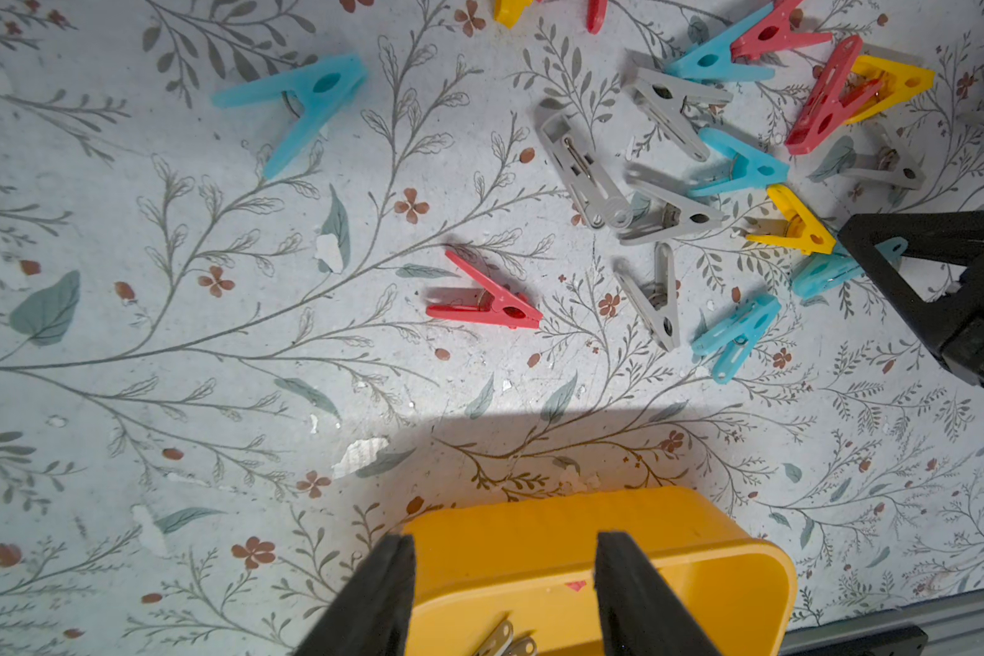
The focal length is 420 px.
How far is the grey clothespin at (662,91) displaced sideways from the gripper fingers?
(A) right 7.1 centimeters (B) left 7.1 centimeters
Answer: A
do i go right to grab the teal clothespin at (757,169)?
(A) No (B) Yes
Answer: B
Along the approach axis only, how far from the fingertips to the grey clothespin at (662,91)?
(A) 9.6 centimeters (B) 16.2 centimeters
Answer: B
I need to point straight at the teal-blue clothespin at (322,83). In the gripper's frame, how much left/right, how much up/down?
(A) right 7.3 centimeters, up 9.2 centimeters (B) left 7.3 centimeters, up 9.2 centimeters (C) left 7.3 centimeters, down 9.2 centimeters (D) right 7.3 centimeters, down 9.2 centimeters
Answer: B
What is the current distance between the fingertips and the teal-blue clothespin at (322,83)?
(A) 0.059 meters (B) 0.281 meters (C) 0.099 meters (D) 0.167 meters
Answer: D
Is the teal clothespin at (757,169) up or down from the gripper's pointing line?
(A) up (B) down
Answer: A
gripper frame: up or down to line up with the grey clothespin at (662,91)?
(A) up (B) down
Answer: A
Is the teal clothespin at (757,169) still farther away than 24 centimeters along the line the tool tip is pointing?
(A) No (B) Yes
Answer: A
